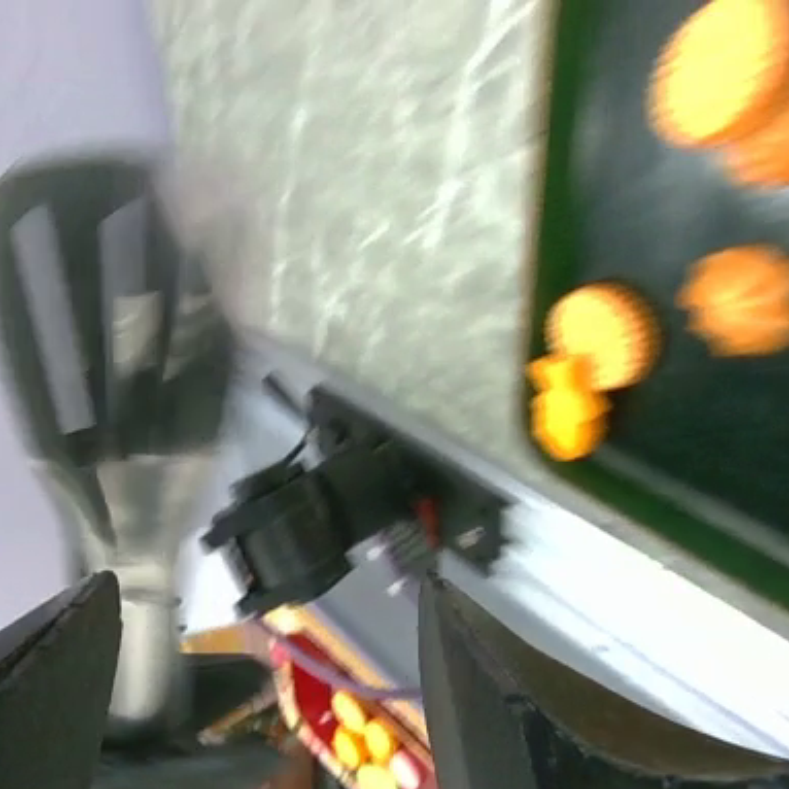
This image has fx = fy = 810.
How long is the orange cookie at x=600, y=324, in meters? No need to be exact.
close to 0.05 meters

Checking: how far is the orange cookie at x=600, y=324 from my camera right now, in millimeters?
The depth is 359 millimeters.

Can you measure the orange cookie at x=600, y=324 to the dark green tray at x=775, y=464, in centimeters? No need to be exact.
Approximately 9 centimeters.

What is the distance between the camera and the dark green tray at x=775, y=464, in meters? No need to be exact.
Roughly 0.33 meters.

